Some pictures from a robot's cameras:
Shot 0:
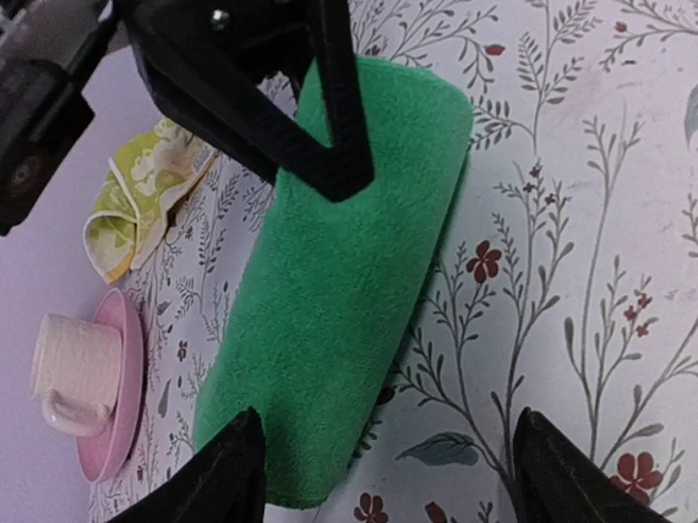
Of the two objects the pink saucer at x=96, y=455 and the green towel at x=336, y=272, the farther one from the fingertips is the pink saucer.
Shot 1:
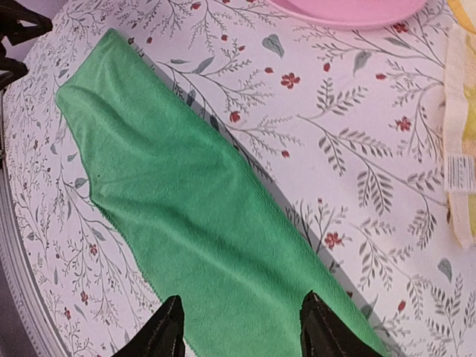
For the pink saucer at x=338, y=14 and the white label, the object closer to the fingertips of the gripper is the white label.
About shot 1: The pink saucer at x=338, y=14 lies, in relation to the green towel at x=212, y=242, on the right side of it in the image.
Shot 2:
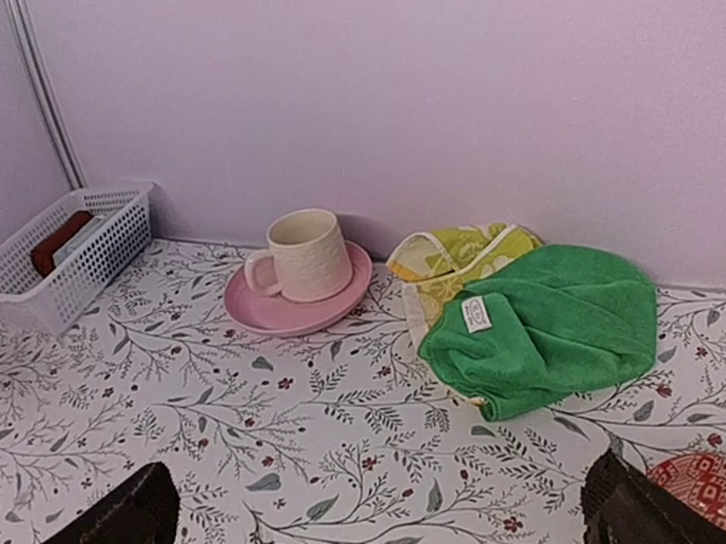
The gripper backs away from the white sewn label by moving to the left.
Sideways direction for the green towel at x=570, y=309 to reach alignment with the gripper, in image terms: left.
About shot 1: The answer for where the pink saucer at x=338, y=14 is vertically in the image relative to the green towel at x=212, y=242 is up.
